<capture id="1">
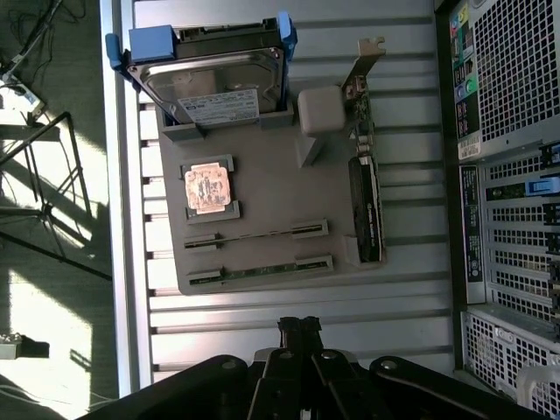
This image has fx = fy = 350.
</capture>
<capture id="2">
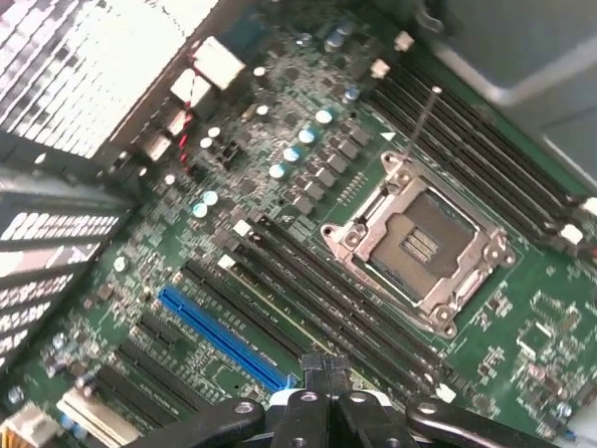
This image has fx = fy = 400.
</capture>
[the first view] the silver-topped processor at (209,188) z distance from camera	346 mm.
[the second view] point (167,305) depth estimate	223 mm.
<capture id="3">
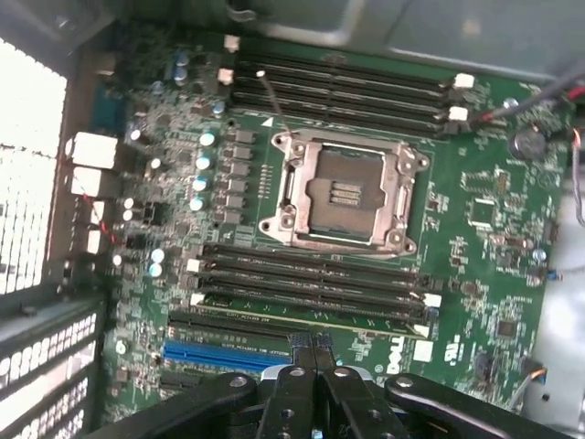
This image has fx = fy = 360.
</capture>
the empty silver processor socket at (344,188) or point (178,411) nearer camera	Point (178,411).
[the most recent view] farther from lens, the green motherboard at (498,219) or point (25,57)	The green motherboard at (498,219).
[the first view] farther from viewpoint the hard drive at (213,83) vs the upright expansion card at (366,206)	The upright expansion card.
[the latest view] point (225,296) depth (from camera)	230 mm.
